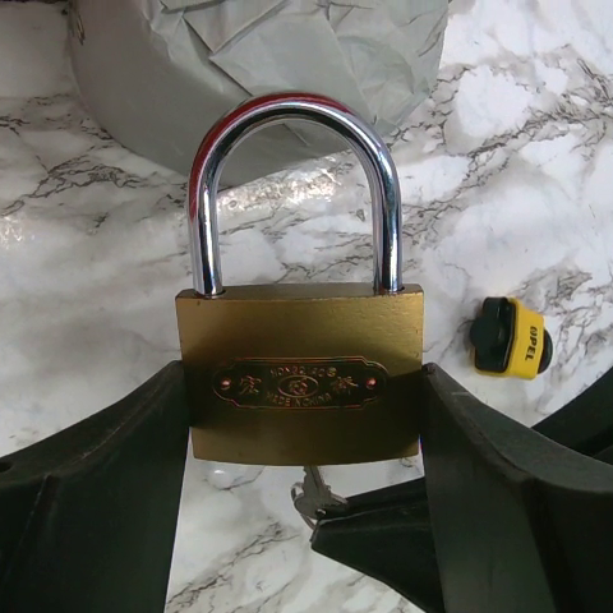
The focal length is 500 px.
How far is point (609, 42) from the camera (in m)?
0.363
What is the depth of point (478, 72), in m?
0.308
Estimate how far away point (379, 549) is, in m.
0.166
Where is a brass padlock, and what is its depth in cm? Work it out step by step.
Position in the image: (293, 364)
Endpoints: (300, 93), (300, 464)
Span in the image = 464 − 93 = 371 px
Actual span ≈ 9.9 cm
Distance from the camera = focal length × actual span ÷ span in the image = 500 × 9.9 ÷ 371 = 13.3 cm
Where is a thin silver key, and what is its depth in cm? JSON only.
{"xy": [313, 497], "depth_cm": 17.4}
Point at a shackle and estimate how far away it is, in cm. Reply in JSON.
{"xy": [262, 111], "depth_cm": 12.3}
